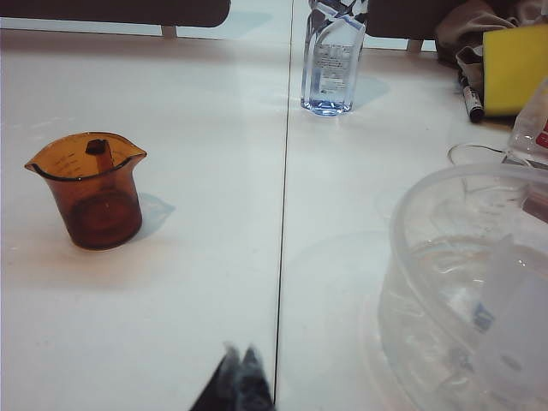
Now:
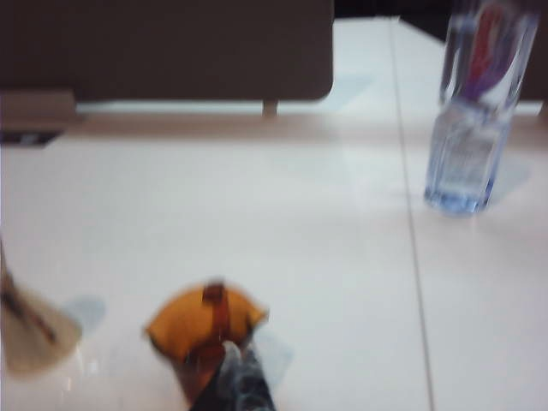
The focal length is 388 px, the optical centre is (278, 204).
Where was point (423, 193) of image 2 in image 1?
[300, 101]
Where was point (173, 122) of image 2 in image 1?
[65, 39]
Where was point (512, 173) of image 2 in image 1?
[375, 89]
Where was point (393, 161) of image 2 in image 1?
[280, 78]
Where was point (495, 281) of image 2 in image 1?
[346, 157]
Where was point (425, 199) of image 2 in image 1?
[302, 105]
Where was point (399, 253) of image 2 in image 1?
[274, 140]
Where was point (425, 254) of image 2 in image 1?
[295, 141]
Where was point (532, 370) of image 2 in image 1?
[362, 207]
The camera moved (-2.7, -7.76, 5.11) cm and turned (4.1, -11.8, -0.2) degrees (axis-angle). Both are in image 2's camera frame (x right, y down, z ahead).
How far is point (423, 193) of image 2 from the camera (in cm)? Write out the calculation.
Same point in image 1: (300, 101)
Lens distortion: small
Without the rotation = (300, 101) rotated by (-4.1, 11.8, 0.2) degrees = (382, 128)
Parallax in y = 128 - 193 = -65 px
Pixels from centre = 128 - 204 = -76 px
Depth = (focal length · move down - pixels from centre · move ahead) / parallax = (388 · (-7.76) - (-76) · 5.11) / (-65) = (-3010.88 - (-388.36)) / (-65) = -2622.52 / (-65) = 40.3 cm
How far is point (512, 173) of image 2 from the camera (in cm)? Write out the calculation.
Same point in image 1: (375, 89)
Lens distortion: small
Without the rotation = (375, 89) rotated by (-4.1, 11.8, 0.2) degrees = (463, 112)
Parallax in y = 112 - 173 = -61 px
Pixels from centre = 112 - 204 = -92 px
Depth = (focal length · move down - pixels from centre · move ahead) / parallax = (388 · (-7.76) - (-92) · 5.11) / (-61) = (-3010.88 - (-470.12)) / (-61) = -2540.76 / (-61) = 41.7 cm
